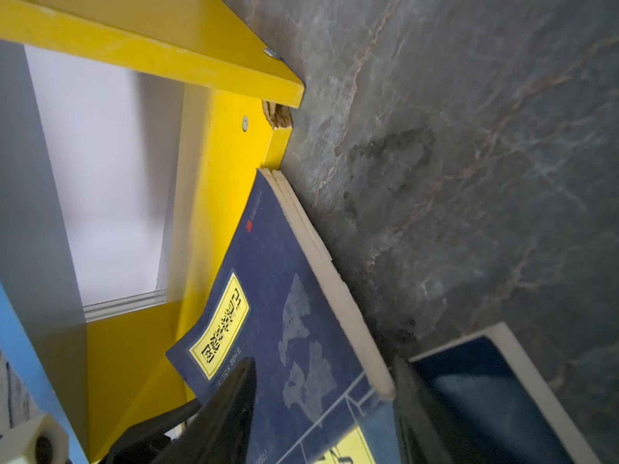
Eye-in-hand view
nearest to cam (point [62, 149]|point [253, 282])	Point [253, 282].
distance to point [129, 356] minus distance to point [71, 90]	0.09 m.
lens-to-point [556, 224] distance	0.06 m.
